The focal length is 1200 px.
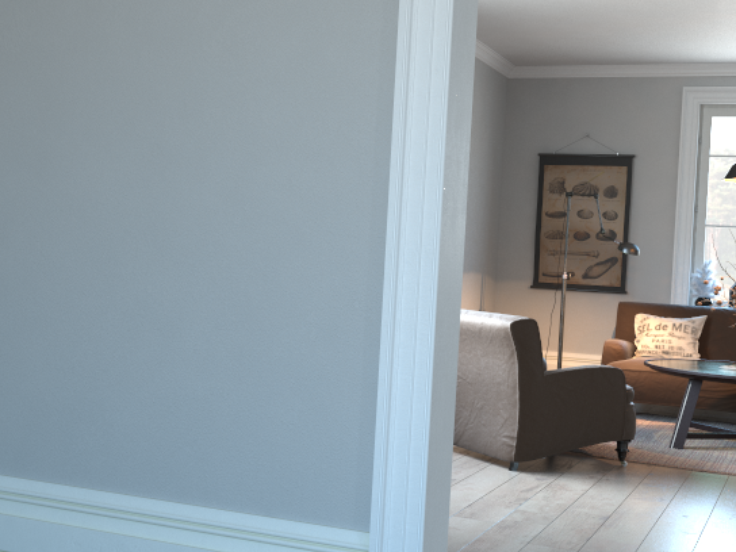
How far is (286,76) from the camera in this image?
3.18 meters

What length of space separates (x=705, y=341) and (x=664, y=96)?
81.9 inches

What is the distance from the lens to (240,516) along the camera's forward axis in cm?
321

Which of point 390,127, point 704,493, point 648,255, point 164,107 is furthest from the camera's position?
point 648,255

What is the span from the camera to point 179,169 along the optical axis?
10.8ft

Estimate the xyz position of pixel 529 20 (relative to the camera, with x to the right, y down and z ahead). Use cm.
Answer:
(110, -175, 833)

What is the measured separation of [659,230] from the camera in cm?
993

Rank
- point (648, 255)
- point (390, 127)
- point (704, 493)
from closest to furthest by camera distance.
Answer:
point (390, 127), point (704, 493), point (648, 255)

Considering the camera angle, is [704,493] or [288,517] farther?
[704,493]

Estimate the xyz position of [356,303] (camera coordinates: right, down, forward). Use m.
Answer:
(-0.03, 0.07, 3.11)

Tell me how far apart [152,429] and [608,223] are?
7235 mm

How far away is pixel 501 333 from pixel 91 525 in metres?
3.27

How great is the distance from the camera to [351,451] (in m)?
3.11

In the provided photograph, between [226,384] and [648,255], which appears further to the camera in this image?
[648,255]

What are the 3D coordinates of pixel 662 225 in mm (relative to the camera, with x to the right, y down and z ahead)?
(2369, -412, 9924)

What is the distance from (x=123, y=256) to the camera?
11.0ft

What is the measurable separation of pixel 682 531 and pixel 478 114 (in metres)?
5.04

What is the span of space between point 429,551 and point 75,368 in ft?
3.72

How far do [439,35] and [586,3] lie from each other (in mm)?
4967

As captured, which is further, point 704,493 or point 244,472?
point 704,493

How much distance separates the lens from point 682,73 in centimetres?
985

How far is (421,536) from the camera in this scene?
303 cm

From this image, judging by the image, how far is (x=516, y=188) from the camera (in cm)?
1033
